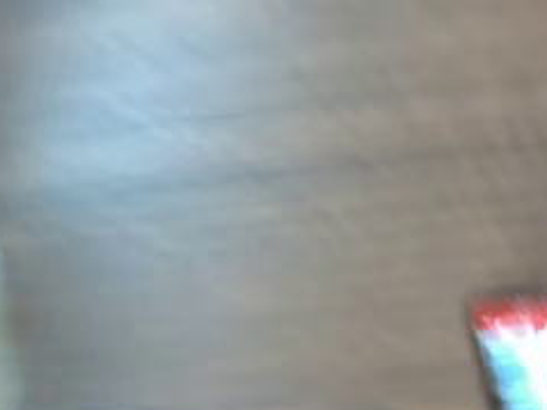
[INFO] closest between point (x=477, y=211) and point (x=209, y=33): Point (x=209, y=33).
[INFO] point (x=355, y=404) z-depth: 239 mm.
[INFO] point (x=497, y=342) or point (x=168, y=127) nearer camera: Point (x=168, y=127).
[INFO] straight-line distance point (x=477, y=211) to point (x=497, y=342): 44 mm.
